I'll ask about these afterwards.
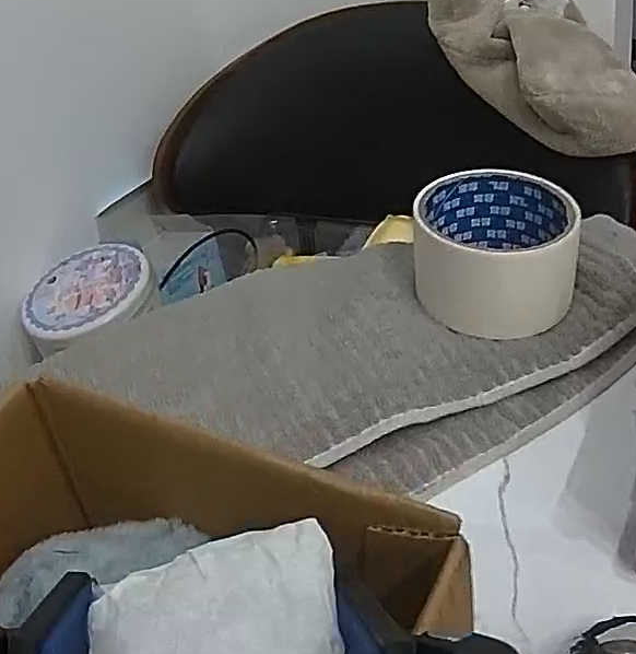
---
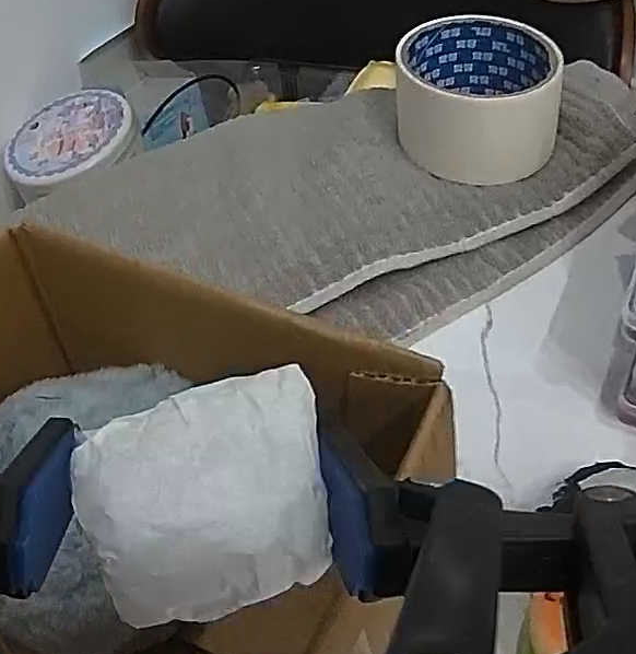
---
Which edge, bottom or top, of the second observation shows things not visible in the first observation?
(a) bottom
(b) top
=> a
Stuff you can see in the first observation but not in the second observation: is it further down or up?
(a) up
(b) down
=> a
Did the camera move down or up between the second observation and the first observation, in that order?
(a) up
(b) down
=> a
